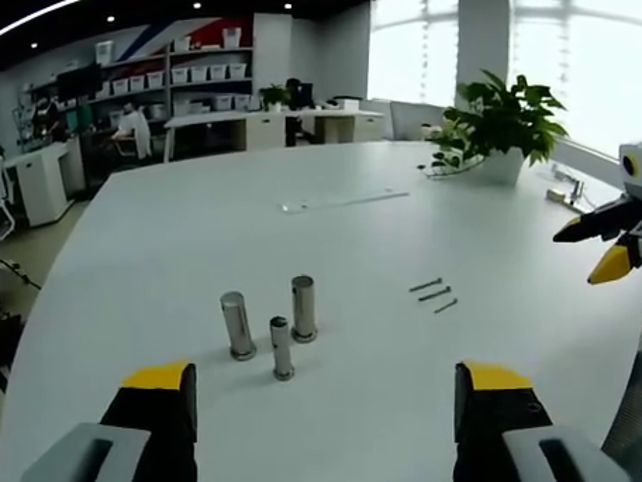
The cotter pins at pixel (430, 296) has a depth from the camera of 335 mm.
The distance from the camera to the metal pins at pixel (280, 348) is 219 mm.
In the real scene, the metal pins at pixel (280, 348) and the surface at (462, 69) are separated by 3151 mm, point to point.
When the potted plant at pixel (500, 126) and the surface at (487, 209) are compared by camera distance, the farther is the potted plant at pixel (500, 126).
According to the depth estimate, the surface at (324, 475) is 158 mm from the camera.
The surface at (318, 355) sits 260 mm from the camera.
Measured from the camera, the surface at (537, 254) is 427 mm away.
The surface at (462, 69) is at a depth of 2373 mm.
